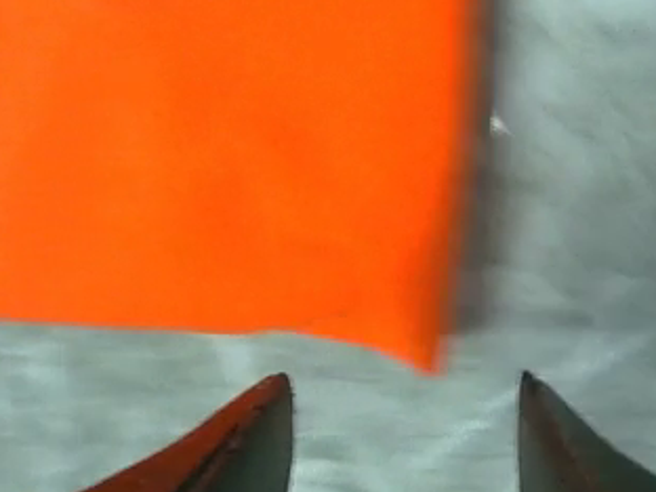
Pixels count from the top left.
Distance between point (537, 68) and point (320, 316) please
(Unit: mm) Answer in JSON.
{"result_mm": 76}
Estimate the camera's range to point (324, 131). (Unit: mm) Answer in JSON.
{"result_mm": 177}
Of point (169, 398) and point (320, 316), which has the smaller depth? Answer in JSON.
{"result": "point (320, 316)"}
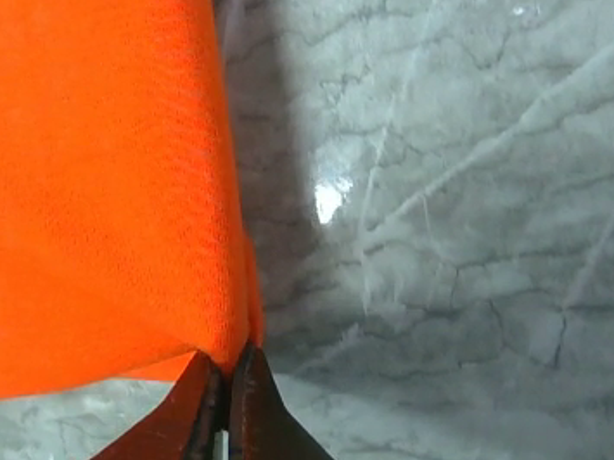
Distance between point (545, 232) and point (599, 102) please
(Unit: mm) Answer in JSON.
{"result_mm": 23}
Estimate the camera's range to point (523, 372). (Unit: mm) Answer in JSON.
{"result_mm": 134}
Of point (545, 232) and point (57, 291), which has the smaller depth? Answer in JSON.
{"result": "point (545, 232)"}
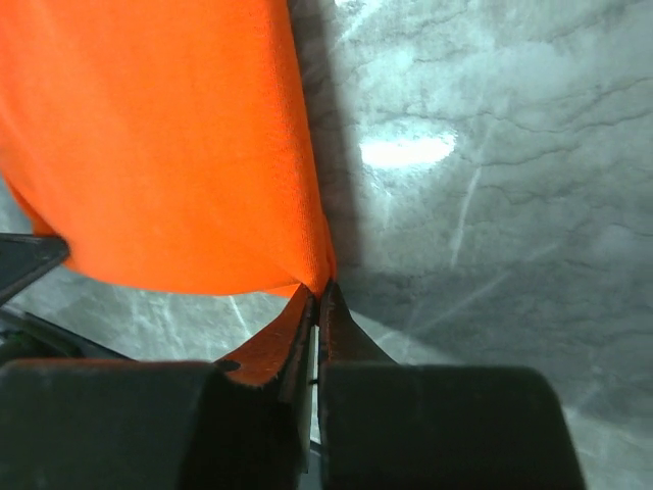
Distance between point (133, 149) and point (4, 359) please
(Unit: mm) Answer in JSON.
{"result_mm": 367}
Estimate the camera's range to point (133, 149). (Unit: mm) Answer in JSON.
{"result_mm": 162}
Of point (331, 143) and point (42, 193), which has the smaller depth? Answer in JSON.
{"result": "point (331, 143)"}
